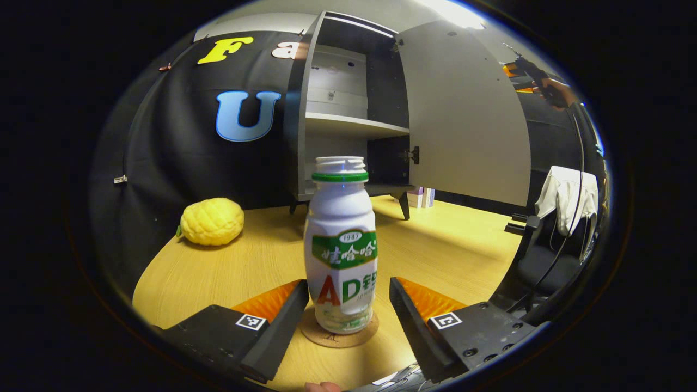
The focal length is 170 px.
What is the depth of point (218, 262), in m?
0.276
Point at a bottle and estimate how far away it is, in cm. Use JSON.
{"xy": [340, 222], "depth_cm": 10.4}
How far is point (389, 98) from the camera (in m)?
0.585
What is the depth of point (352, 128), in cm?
46.7
